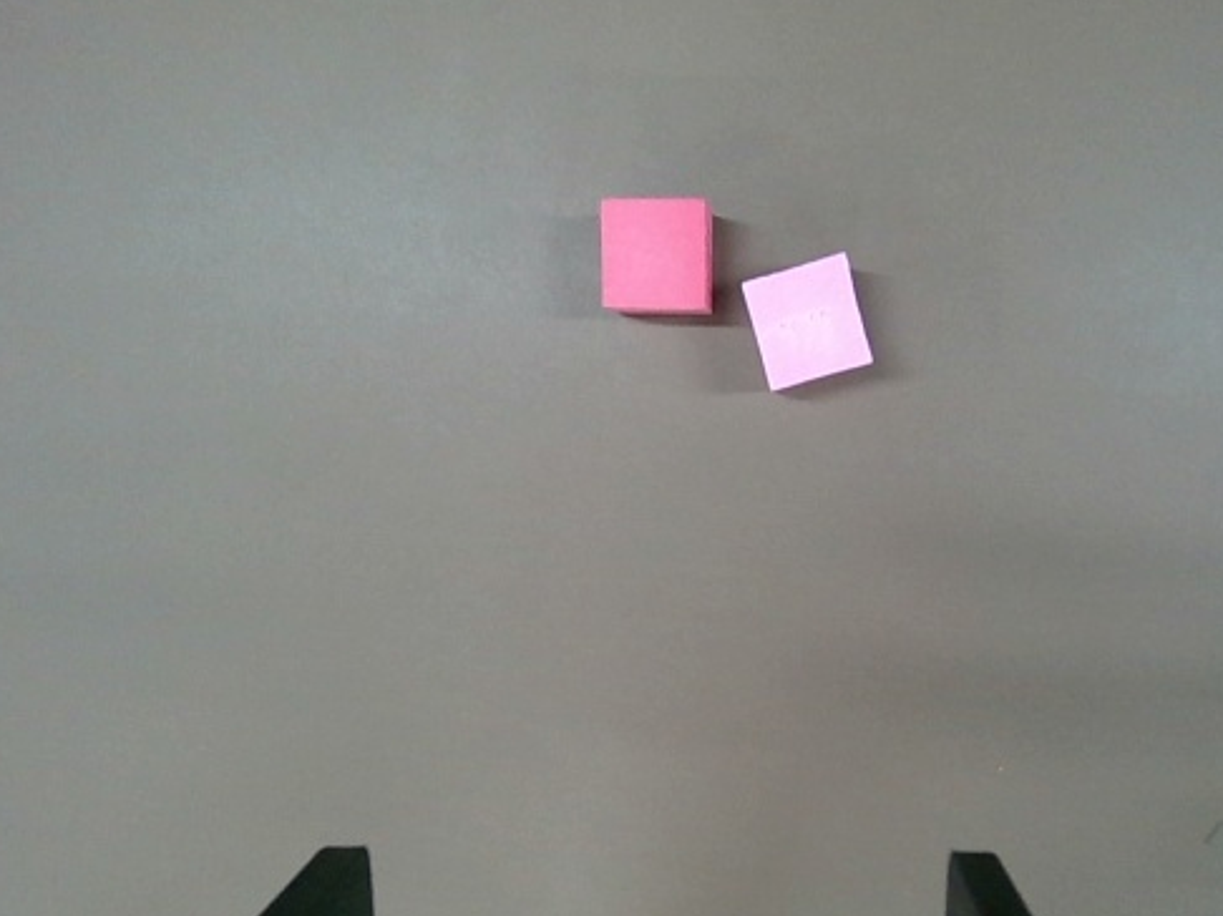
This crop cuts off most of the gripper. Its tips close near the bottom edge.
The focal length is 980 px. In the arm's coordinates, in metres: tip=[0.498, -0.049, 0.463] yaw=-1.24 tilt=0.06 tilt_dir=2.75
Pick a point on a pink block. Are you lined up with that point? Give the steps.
Pink block: at (653, 237)
Where the gripper would land: (732, 540)
Offset right in the image ≈ -0.040 m
Offset up in the image ≈ 0.179 m
Image right, in the arm's axes = (cos(yaw), sin(yaw)) = (cos(-1.24), sin(-1.24)) = (0.325, -0.946)
Image up, in the arm's axes = (-sin(yaw), cos(yaw)) = (0.946, 0.325)
Move = offset right × image right + offset up × image up = -0.040 × (0.325, -0.946) + 0.179 × (0.946, 0.325) = (0.156, 0.096) m
Target = tip + move = (0.498, -0.049) + (0.156, 0.096) = (0.654, 0.047) m
Distance to move = √(0.156² + 0.096²) = 0.183 m
Lined up (within 0.02 m)? 0.183 ≥ 0.02, so no
